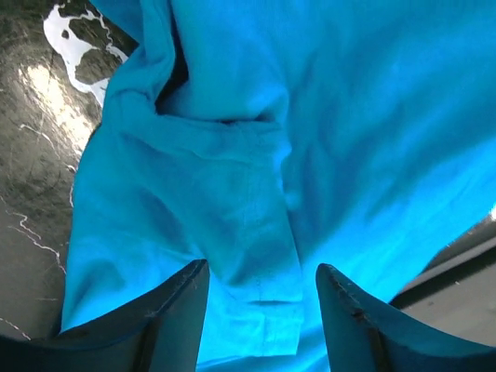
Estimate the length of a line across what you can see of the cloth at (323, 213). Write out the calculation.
Actual span ≈ 18.1 cm
Edges: (73, 213), (487, 213)
Span in the image = 487 - 73 = 414 px
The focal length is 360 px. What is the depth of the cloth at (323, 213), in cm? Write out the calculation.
Distance from the camera = focal length · actual span / span in the image = 360 · 18.1 / 414 = 15.7 cm
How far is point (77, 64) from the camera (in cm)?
13.5
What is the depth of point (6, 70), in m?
0.13
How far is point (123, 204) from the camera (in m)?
0.15
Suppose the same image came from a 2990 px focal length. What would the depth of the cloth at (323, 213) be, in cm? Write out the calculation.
Distance from the camera = focal length · actual span / span in the image = 2990 · 18.1 / 414 = 130.7 cm
